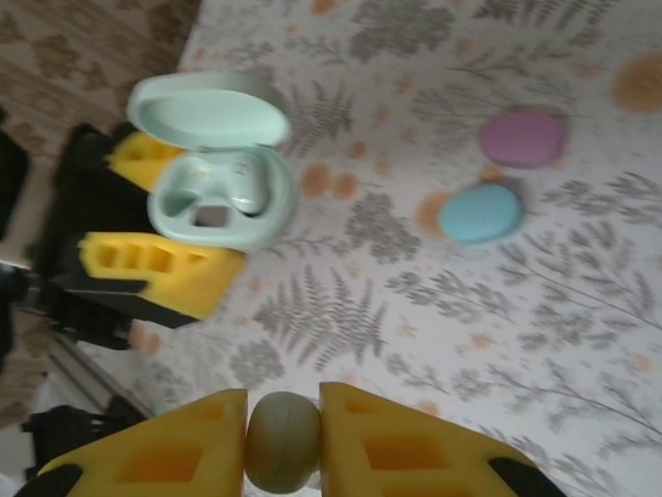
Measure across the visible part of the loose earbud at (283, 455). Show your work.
Actual size ≈ 1.8 cm
Edge pixels: (283, 391), (283, 493)
Size in the image = 493 - 391 = 102 px
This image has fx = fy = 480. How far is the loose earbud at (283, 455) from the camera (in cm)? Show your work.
Depth = focal length × actual size / size in the image = 480 × 1.8 / 102 = 8.5 cm
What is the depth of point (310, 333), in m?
0.462
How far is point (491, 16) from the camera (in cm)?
42.9
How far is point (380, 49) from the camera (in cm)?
50.3
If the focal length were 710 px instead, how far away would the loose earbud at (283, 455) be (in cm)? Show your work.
Depth = focal length × actual size / size in the image = 710 × 1.8 / 102 = 12.5 cm
